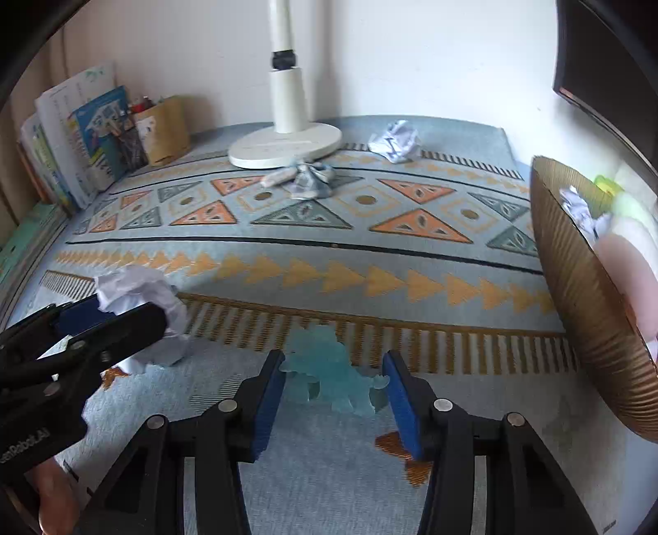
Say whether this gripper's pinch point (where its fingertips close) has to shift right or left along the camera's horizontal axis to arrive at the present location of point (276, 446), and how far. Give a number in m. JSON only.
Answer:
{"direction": "left", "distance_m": 0.027}

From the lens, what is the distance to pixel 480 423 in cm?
6.7

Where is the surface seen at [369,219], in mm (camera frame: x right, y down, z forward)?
(30, -59, 201)

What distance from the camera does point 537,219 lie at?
4.68 inches

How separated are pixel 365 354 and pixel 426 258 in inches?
3.42

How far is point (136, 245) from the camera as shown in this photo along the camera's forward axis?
20.3 cm

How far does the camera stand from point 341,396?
10.4cm

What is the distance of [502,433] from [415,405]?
0.110 ft

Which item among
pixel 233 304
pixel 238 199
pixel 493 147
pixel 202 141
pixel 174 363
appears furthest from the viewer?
pixel 202 141

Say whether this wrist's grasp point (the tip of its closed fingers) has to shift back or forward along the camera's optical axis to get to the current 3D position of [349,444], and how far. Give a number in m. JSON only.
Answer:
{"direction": "back", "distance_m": 0.026}

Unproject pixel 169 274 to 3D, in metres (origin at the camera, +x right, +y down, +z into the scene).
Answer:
(-0.131, -0.014, 0.175)

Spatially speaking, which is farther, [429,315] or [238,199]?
[238,199]

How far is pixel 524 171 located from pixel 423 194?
0.250 m

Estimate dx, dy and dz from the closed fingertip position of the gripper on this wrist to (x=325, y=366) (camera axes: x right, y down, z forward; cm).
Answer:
(-0.4, -0.3, -2.0)

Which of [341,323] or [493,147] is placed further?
[493,147]

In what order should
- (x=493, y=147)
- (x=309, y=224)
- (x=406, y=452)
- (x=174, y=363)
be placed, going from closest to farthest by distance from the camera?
(x=406, y=452)
(x=174, y=363)
(x=309, y=224)
(x=493, y=147)

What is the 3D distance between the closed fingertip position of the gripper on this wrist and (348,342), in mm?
14

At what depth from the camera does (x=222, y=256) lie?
0.183 meters

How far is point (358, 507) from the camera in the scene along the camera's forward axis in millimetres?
84

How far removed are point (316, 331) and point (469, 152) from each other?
36.2 centimetres

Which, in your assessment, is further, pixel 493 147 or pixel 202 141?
pixel 202 141

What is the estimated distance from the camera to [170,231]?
0.692 ft

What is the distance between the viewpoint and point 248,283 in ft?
0.541

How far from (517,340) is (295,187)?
0.221m

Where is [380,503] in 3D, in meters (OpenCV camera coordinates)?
(0.022, 0.096, 0.084)

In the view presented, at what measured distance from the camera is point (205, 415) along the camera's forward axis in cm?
6.8

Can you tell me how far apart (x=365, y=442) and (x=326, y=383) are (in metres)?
0.036
